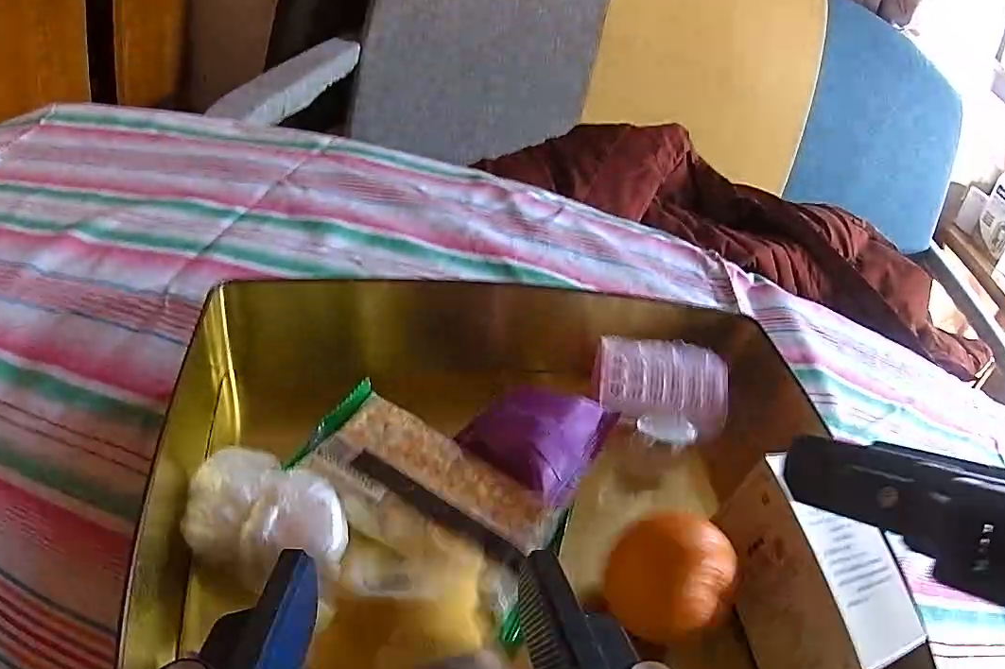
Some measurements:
Question: To grab the box seen at 825,608, should the gripper move toward the left or right side of the image?
Answer: Right

Question: Suppose the arm on whichever side of the frame is closer handles the box seen at 825,608. Is that the left-side arm?
Answer: No

